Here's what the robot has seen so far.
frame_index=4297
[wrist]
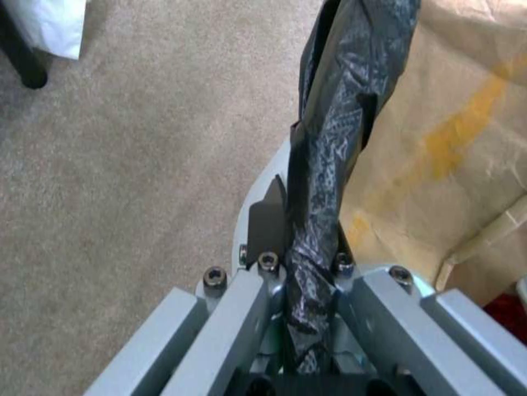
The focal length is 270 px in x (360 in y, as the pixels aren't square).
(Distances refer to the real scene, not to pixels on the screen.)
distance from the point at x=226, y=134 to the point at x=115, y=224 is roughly nineteen centimetres
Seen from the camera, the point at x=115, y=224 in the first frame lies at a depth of thirty-five centimetres.
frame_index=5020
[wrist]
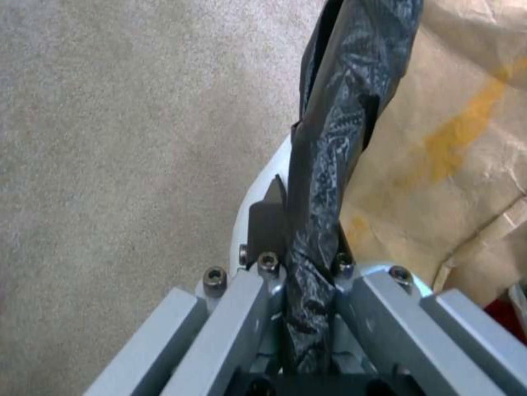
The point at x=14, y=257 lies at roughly thirty-one centimetres from the camera.
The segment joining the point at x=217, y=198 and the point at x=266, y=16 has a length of thirty-one centimetres.
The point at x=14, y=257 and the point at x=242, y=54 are forty-one centimetres apart.
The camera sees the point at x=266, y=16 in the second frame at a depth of fifty-five centimetres.
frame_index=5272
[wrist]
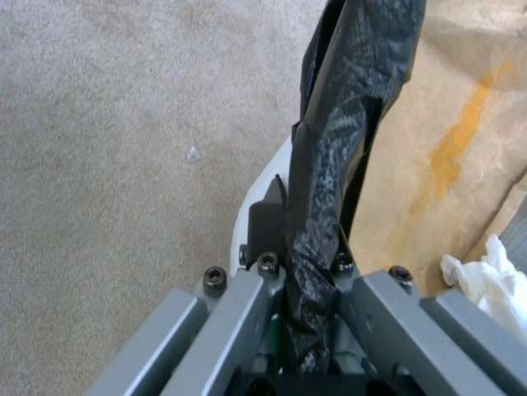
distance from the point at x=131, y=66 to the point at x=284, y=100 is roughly twenty-nine centimetres
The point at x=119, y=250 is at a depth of thirty-seven centimetres.
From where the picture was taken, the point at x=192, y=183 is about forty-four centimetres away.
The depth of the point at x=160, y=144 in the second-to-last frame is forty-one centimetres.
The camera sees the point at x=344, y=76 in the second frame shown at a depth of nine centimetres.
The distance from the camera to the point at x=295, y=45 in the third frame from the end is fifty-one centimetres.
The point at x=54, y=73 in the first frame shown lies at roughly thirty-five centimetres from the camera.
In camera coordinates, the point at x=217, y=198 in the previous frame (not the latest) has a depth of forty-four centimetres.
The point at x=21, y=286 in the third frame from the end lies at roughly thirty centimetres from the camera.
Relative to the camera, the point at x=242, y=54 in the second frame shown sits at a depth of fifty centimetres.
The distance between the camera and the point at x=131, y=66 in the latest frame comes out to forty-five centimetres.
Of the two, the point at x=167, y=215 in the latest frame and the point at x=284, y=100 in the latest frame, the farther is the point at x=284, y=100 in the latest frame.
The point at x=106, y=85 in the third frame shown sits forty-three centimetres from the camera.
